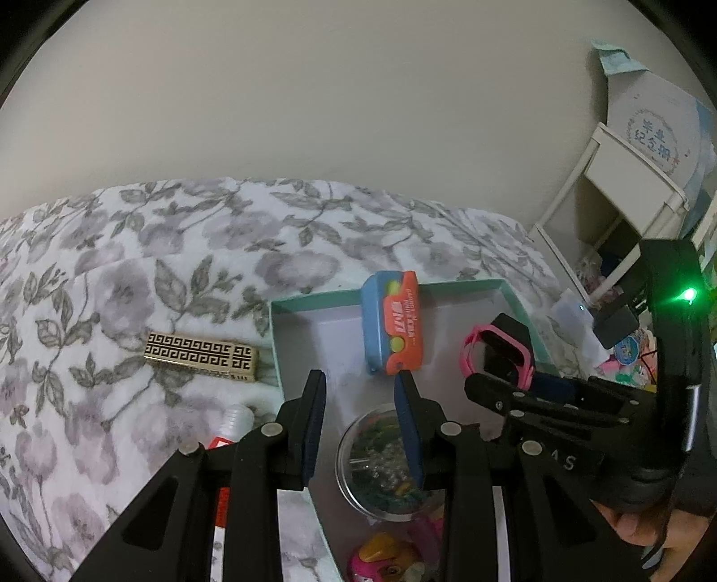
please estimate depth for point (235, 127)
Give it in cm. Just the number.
25.8

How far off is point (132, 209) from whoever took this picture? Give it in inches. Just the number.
8.7

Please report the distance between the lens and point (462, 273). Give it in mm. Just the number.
283

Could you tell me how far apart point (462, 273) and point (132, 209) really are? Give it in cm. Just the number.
38.3

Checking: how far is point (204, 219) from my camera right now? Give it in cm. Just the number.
23.7

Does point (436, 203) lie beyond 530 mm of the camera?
nope

